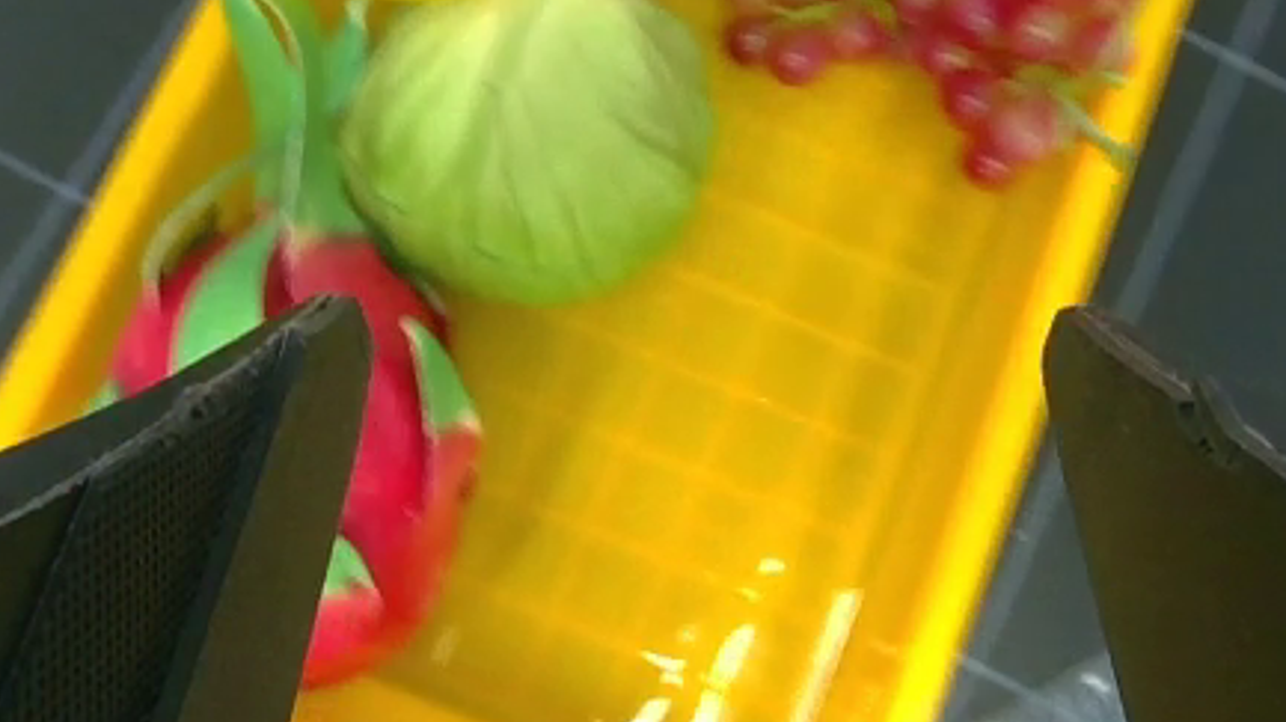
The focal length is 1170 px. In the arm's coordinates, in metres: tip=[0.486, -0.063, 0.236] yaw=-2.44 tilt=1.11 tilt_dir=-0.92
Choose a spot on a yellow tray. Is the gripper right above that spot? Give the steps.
Yellow tray: pixel (675, 681)
Spot straight below the gripper: (644, 410)
Gap right in the picture ≈ 0.009 m
Gap up in the picture ≈ -0.079 m
Picture right, in the arm's axes = (cos(yaw), sin(yaw)) = (cos(-2.44), sin(-2.44)) = (-0.764, -0.645)
Picture up, in the arm's axes = (-sin(yaw), cos(yaw)) = (0.645, -0.764)
Move = gap right × picture right + gap up × picture up = 0.009 × (-0.764, -0.645) + (-0.079) × (0.645, -0.764) = (-0.058, 0.055) m
Goal = tip + move = (0.486, -0.063) + (-0.058, 0.055) = (0.428, -0.008) m
Distance to move = √((-0.058)² + 0.055²) = 0.080 m
Lined up (within 0.02 m)? 0.080 ≥ 0.02, so no
